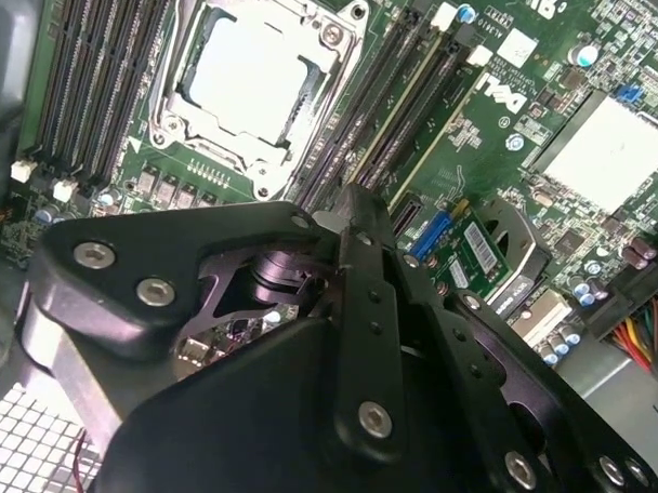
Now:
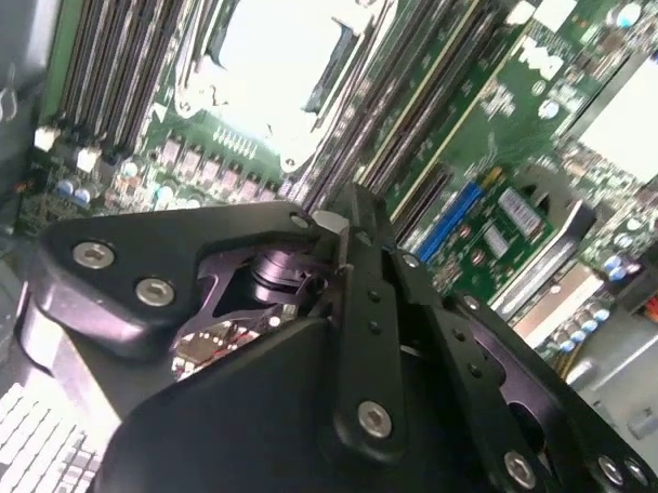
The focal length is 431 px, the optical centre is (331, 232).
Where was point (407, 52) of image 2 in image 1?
[374, 88]
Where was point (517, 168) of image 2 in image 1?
[486, 198]
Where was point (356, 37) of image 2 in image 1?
[323, 74]
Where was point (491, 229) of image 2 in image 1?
[456, 262]
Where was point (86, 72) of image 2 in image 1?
[61, 107]
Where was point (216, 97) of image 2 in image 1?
[189, 131]
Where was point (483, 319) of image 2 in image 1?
on the gripper
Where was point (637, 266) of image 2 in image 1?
[605, 293]
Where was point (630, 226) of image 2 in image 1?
[599, 253]
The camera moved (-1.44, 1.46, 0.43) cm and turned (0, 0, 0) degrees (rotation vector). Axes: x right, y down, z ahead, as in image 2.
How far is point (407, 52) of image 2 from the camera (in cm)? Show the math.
Match in image 1: (374, 88)
Lens distortion: small
Corrected for the turn = (374, 88) rotated by (0, 0, 0) degrees = (374, 88)
Disparity in y = 88 - 52 = 36 px
Pixels from centre = 88 - 232 = -144 px
Depth = (focal length · move down - pixels from centre · move ahead) / disparity = (431 · 1.46 - (-144) · 0.43) / 36 = (629.26 - (-61.92)) / 36 = 691.18 / 36 = 19.2 cm
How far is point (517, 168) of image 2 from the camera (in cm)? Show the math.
Match in image 1: (486, 198)
Lens distortion: small
Corrected for the turn = (486, 198) rotated by (0, 0, 0) degrees = (486, 198)
Disparity in x = 486 - 517 = -31 px
Pixels from centre = 486 - 331 = 155 px
Depth = (focal length · move right - pixels from centre · move ahead) / disparity = (431 · (-1.44) - 155 · 0.43) / (-31) = (-620.64 - 66.65) / (-31) = -687.29 / (-31) = 22.2 cm
